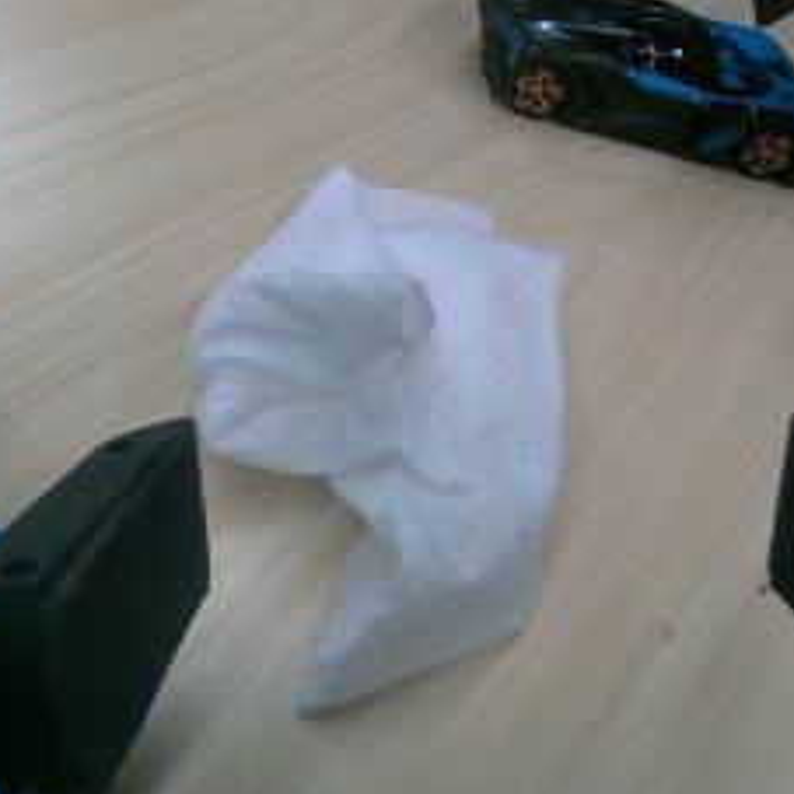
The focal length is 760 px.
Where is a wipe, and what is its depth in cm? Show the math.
Location: (376, 369)
Edges: (261, 465), (561, 358)
Span in the image = √((561 - 261)² + (465 - 358)²) = 319 px
True span ≈ 6.8 cm
Depth = focal length × true span / span in the image = 760 × 6.8 / 319 = 16.2 cm
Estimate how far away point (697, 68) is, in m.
0.274
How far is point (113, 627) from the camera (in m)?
0.071
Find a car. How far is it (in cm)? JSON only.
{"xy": [676, 82], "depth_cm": 27.0}
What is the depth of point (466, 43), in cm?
29.9
